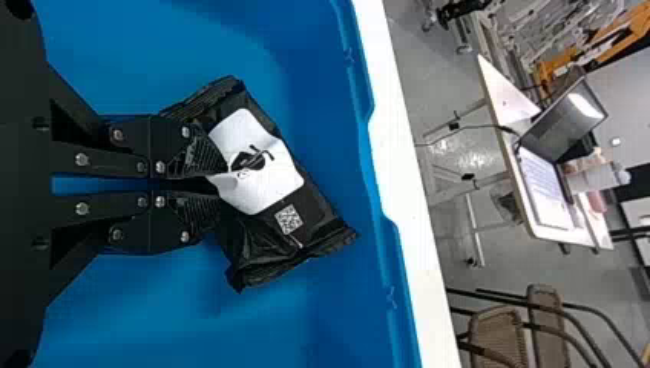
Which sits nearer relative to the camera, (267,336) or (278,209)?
(278,209)

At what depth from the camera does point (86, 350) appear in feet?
0.51

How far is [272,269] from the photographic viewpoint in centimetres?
19.7

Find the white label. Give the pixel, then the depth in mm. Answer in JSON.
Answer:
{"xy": [269, 180], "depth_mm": 189}

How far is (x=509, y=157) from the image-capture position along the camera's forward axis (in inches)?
36.44

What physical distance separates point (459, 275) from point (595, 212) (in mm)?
753

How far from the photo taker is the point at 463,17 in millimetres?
3500

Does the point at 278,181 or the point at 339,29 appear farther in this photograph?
the point at 339,29

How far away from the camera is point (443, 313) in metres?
0.37

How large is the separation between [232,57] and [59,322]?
0.678 feet

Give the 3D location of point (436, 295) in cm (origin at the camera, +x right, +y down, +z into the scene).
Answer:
(11.8, 12.6, 37.1)

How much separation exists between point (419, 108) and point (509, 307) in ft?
4.80

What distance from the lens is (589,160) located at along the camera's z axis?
3.926 feet

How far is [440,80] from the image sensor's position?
2705mm

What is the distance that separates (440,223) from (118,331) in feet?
6.49

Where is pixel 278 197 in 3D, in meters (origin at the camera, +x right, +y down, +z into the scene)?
(-0.030, 0.008, 0.193)

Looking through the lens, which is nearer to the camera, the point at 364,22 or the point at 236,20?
the point at 236,20

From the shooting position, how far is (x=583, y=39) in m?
4.23
